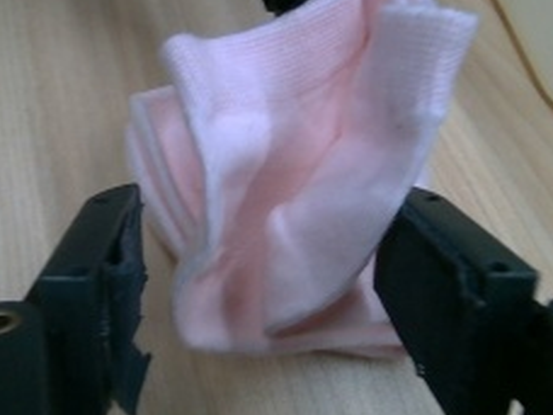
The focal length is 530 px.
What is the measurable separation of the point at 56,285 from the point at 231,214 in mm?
37

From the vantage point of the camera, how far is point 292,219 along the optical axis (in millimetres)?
97

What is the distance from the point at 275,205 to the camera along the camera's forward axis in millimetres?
99

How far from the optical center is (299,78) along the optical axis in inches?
3.84

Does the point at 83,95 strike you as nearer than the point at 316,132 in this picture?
No

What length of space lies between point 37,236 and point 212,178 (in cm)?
7.6

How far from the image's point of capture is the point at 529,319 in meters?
0.074

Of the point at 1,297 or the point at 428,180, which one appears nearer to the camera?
the point at 1,297

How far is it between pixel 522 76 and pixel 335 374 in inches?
5.81

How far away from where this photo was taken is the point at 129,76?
0.550ft

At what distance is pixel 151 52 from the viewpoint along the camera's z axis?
17.4cm

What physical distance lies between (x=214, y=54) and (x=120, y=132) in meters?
0.079

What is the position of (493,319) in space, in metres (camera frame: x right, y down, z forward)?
(0.028, 0.014, 0.073)

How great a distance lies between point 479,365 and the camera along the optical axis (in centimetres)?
7.5

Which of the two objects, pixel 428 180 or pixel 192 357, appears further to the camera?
pixel 428 180

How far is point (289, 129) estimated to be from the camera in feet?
0.320

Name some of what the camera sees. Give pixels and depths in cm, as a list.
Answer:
- sock (297, 151): 9.9 cm

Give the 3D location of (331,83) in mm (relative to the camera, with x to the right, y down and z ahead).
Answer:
(10, -23, 100)
